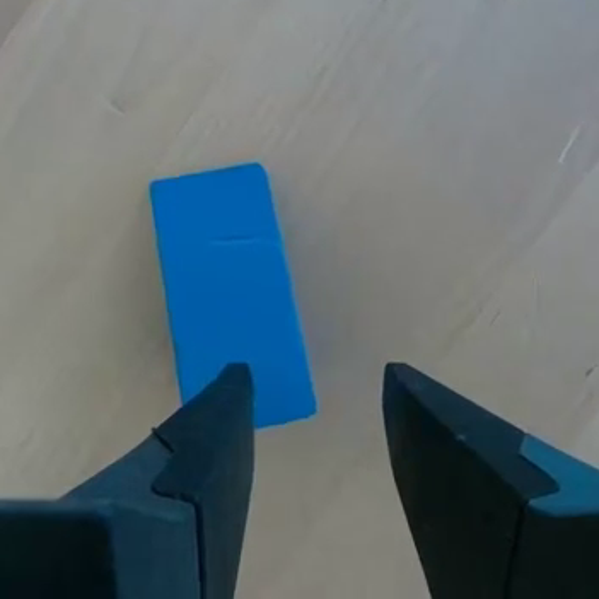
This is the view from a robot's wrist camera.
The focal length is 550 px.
Question: How far must the jaws travel forward to reach the level of the blue block @ (229, 292) in cm?
Answer: about 2.6 centimetres

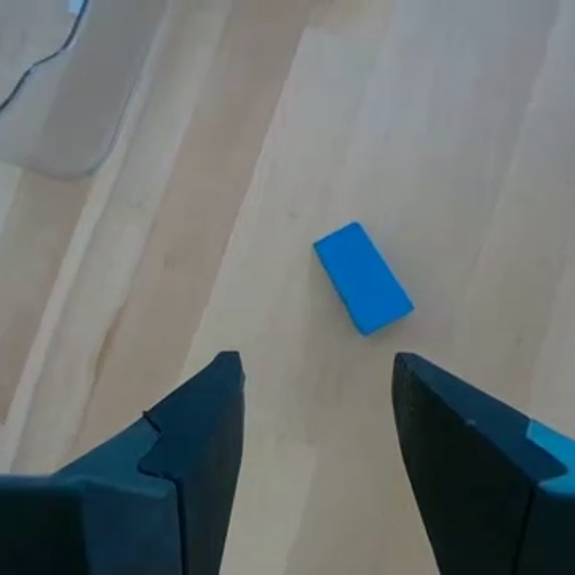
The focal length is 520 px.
Question: How far must the jaws travel forward to reach the level of the bright blue block in cm?
Answer: about 17.6 centimetres

